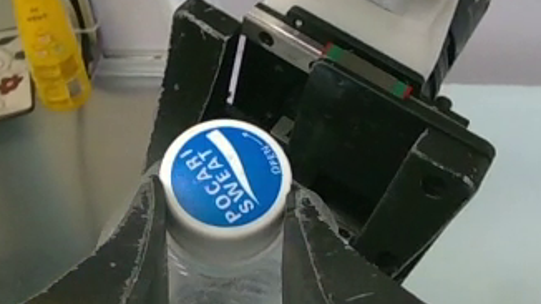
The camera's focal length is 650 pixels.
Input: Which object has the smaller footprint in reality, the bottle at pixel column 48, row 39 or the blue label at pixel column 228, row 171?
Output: blue label
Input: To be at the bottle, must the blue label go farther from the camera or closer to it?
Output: farther
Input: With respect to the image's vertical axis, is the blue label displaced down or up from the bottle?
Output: down
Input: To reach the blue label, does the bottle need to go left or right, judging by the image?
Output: right
